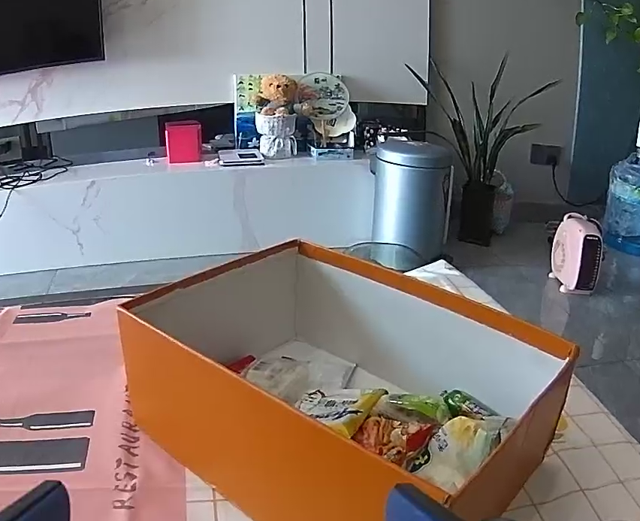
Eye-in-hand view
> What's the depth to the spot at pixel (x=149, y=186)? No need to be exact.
about 175 cm
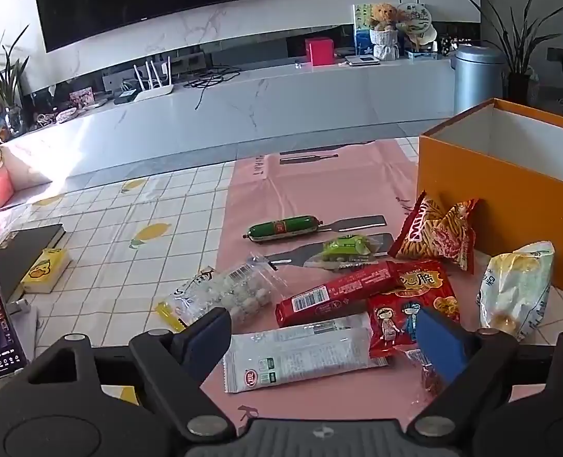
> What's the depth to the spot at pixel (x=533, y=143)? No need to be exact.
about 46 cm
